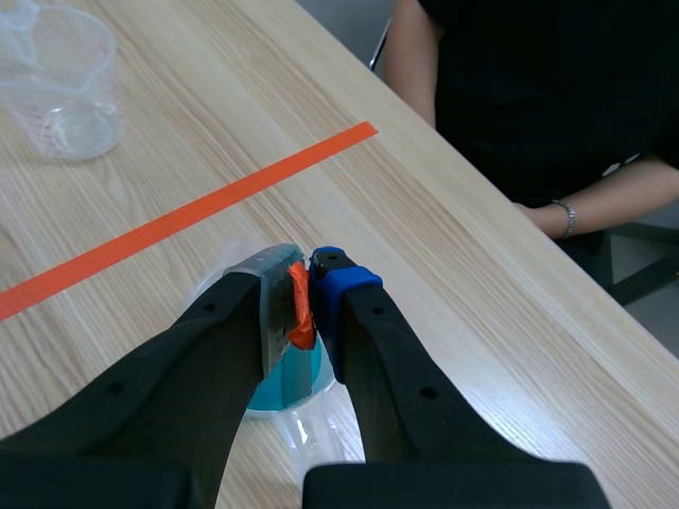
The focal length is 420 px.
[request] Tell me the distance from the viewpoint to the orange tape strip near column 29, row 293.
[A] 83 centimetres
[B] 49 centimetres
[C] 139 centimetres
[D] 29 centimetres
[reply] [D] 29 centimetres
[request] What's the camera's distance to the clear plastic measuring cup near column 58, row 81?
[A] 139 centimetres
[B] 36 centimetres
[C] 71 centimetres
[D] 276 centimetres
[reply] [B] 36 centimetres
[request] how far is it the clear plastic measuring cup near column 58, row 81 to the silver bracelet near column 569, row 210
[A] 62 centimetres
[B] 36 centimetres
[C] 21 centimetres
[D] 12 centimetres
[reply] [A] 62 centimetres
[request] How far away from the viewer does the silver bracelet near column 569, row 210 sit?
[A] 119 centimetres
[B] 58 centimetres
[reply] [B] 58 centimetres
